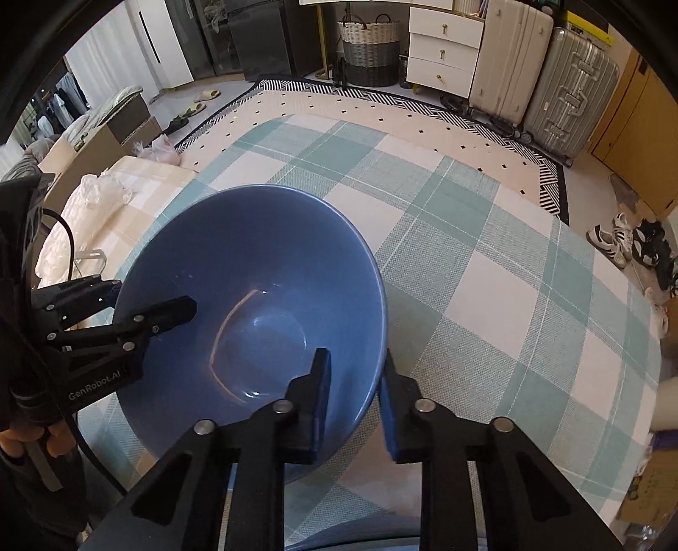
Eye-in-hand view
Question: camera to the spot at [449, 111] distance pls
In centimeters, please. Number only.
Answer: 100.3

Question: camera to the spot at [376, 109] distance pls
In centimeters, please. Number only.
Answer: 101.0

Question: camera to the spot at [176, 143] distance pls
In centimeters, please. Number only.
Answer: 106.8

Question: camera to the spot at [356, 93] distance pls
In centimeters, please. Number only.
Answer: 109.3

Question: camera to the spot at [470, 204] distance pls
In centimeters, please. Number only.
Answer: 22.6

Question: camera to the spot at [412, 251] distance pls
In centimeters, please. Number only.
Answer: 20.8

